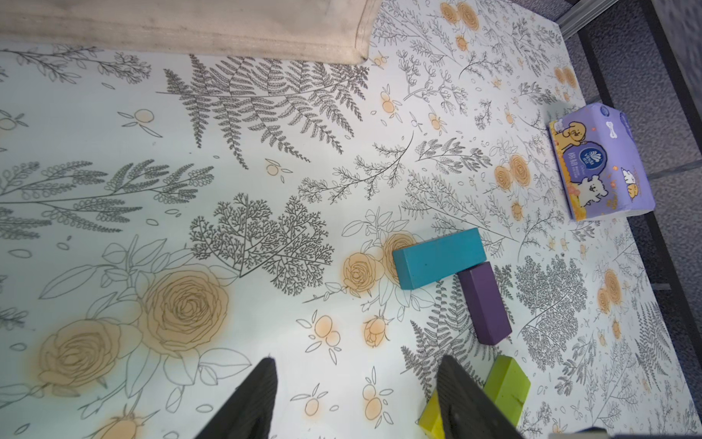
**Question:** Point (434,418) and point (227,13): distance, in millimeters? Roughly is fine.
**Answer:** 286

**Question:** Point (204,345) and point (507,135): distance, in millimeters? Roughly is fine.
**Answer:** 363

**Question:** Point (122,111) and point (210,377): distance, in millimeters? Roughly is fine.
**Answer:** 142

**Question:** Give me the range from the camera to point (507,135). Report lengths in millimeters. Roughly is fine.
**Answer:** 319

